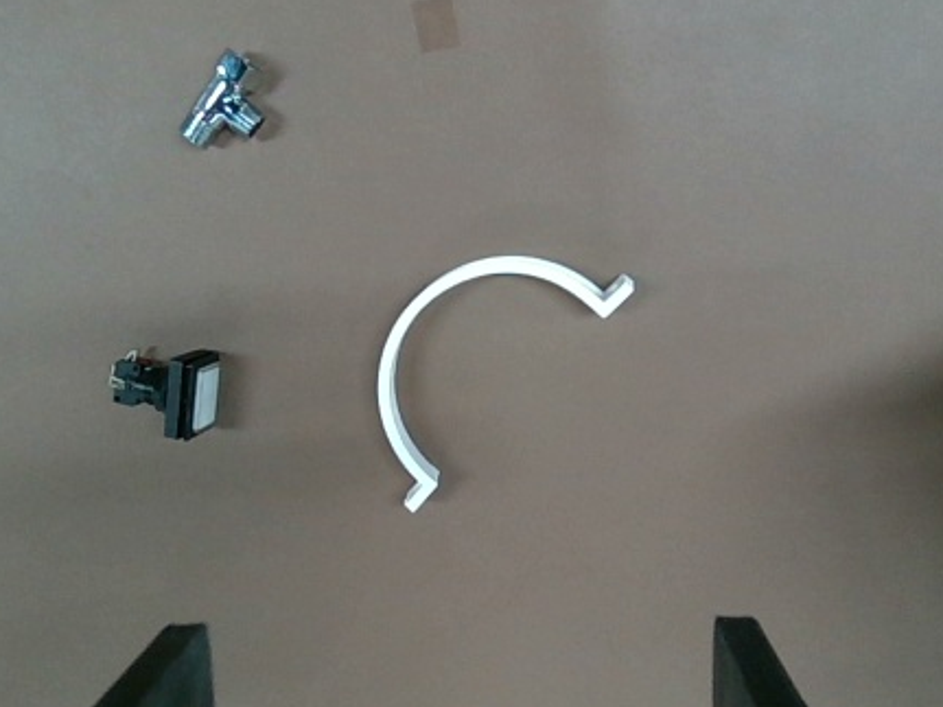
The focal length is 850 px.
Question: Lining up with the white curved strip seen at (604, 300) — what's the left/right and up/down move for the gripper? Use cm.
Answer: 6.0 cm to the right; 4.1 cm up.

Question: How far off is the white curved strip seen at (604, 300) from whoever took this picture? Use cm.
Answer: 50.9 cm.

